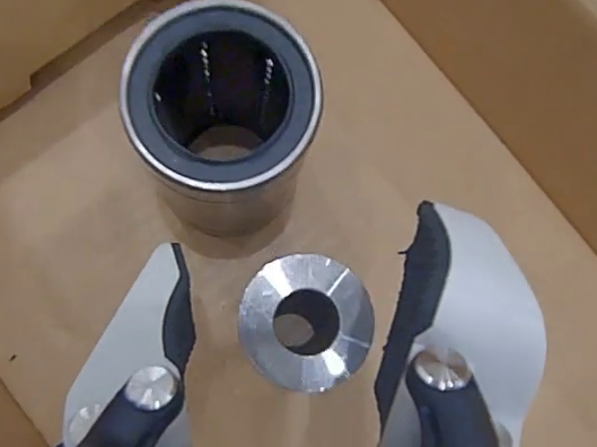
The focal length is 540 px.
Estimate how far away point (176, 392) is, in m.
0.088
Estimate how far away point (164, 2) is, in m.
0.207
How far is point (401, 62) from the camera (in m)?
0.208
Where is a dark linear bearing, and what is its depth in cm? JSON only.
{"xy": [219, 110], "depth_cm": 17.4}
